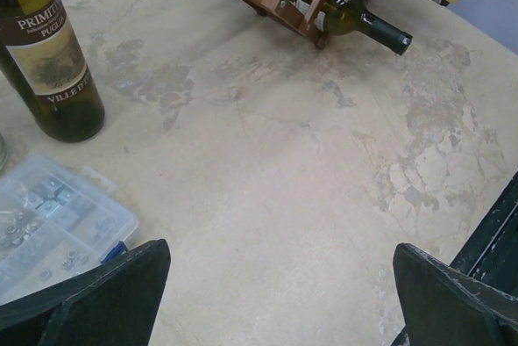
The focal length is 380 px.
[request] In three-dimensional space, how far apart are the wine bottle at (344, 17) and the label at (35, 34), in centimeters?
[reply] It's about 36.4 cm.
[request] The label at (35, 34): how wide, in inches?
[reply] It measures about 2.2 in.
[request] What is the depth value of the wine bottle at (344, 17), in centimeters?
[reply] That's 51.8 cm.
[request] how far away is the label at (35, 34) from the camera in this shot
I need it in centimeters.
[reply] Approximately 32.2 cm.
